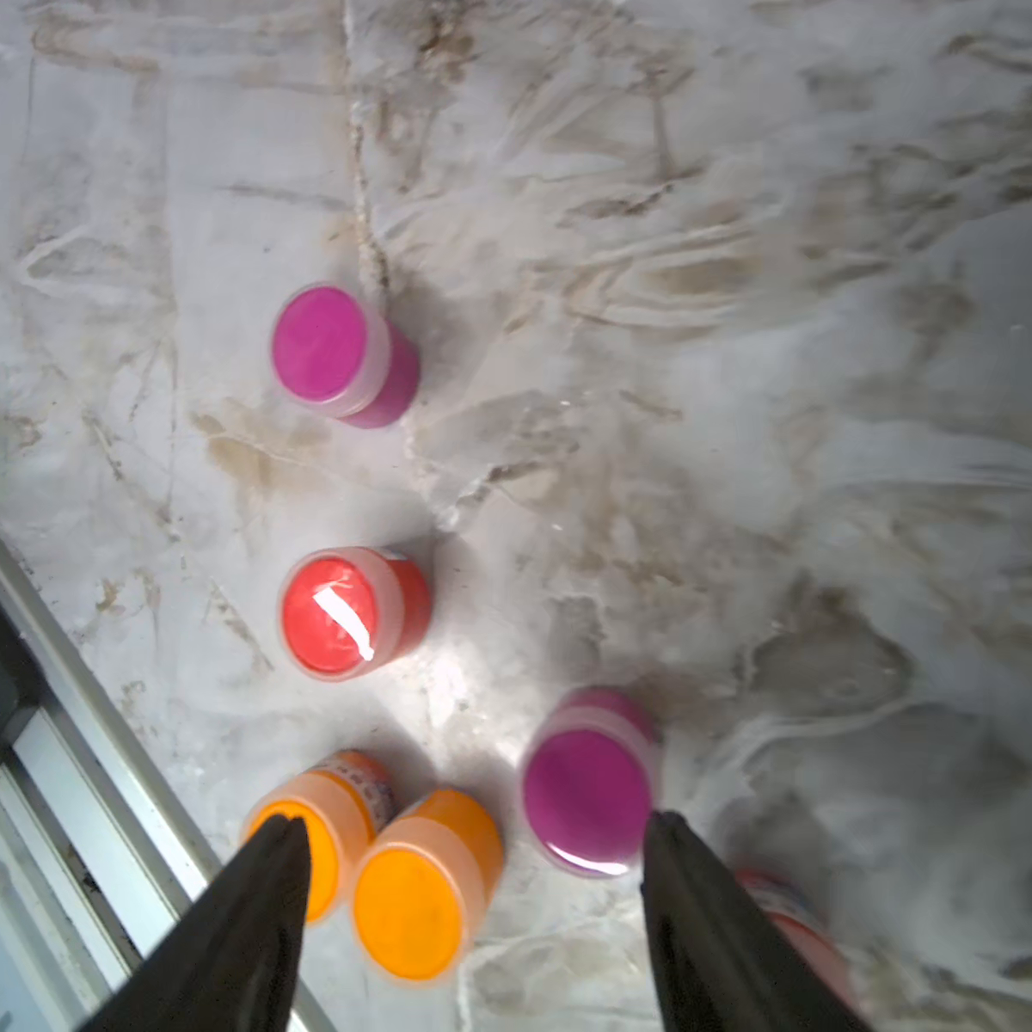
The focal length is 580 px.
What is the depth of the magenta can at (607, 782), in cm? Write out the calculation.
Physical size ≈ 3.0 cm
Edge pixels: (521, 777), (658, 785)
Apparent size = √((658 − 521)² + (785 − 777)²) = 137 px
Distance from the camera = focal length × physical size / apparent size = 580 × 3.0 / 137 = 12.7 cm
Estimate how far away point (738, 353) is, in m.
0.158
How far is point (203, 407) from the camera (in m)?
0.211
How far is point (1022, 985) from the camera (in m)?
0.133
